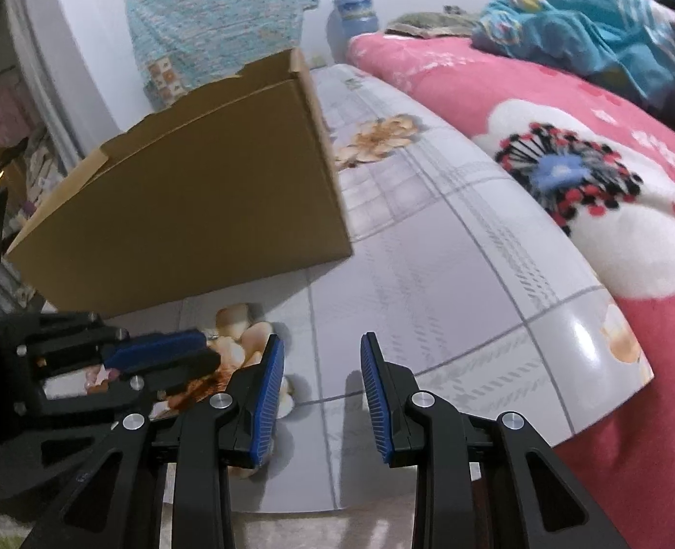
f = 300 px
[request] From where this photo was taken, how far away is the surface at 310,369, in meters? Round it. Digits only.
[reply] 0.15
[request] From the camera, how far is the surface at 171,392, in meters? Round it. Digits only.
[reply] 0.12
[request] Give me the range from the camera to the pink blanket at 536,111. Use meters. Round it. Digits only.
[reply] 0.20
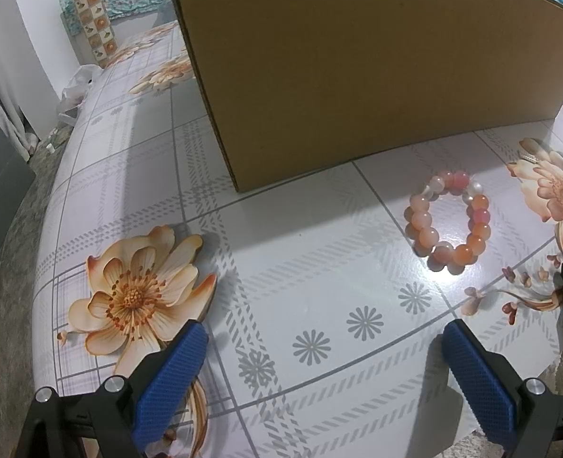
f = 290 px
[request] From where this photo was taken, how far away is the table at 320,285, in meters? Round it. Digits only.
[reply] 0.13
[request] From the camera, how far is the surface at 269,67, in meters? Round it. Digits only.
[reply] 0.10
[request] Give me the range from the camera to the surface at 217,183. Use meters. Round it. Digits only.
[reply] 0.17
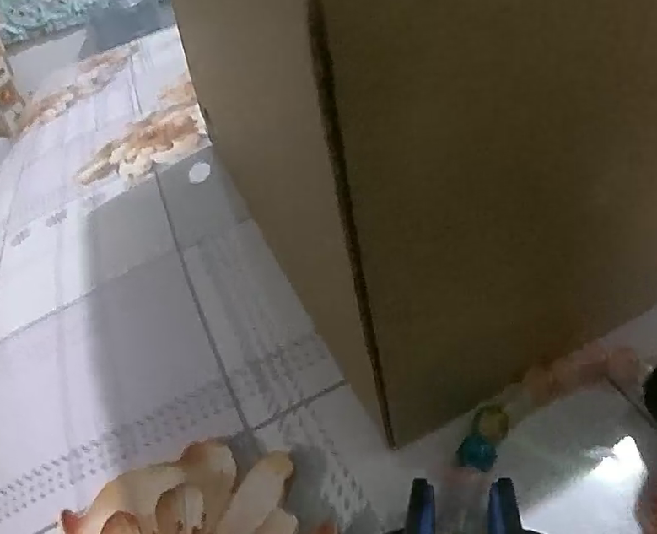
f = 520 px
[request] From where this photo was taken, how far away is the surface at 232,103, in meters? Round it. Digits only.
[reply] 0.15
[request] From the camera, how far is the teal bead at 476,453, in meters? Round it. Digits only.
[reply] 0.13
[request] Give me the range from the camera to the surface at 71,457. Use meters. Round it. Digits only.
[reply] 0.15
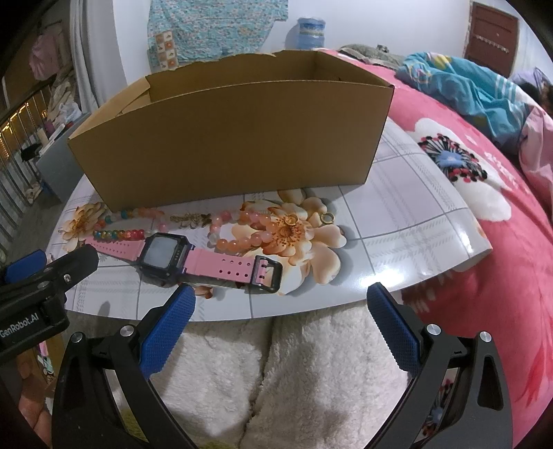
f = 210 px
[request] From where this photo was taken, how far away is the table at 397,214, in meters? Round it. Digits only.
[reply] 0.19
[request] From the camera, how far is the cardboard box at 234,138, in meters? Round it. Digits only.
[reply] 0.16
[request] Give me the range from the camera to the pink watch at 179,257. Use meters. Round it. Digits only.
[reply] 0.16
